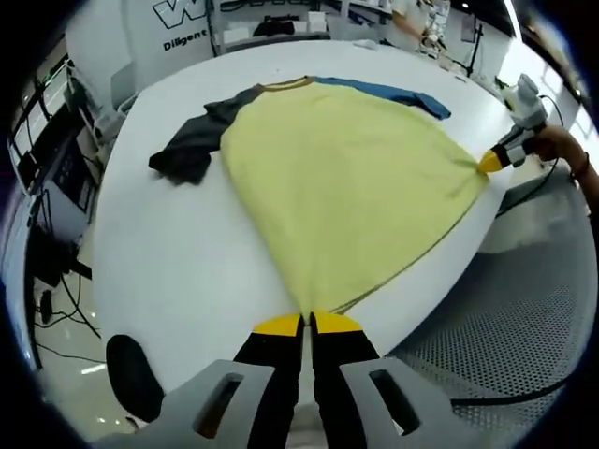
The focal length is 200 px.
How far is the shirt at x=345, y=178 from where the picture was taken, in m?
0.206 meters
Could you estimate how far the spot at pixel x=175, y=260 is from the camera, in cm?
16.8 centimeters
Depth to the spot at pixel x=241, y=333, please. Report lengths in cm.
13.8 centimeters
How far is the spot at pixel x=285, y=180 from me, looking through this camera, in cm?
20.4 centimeters
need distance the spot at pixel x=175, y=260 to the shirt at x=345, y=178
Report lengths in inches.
7.8 inches
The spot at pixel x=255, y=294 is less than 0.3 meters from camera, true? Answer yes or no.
yes
